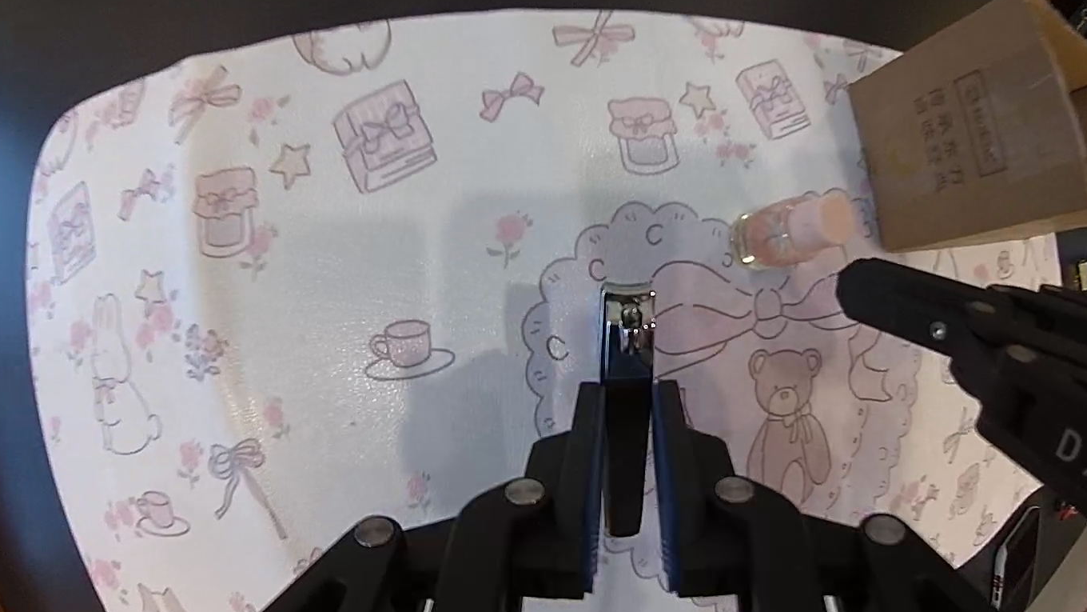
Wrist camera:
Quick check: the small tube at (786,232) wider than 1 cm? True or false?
True

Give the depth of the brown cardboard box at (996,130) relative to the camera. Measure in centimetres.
17.3 cm

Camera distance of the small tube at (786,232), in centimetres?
19.3 cm

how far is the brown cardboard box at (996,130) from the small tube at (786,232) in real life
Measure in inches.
4.7 in

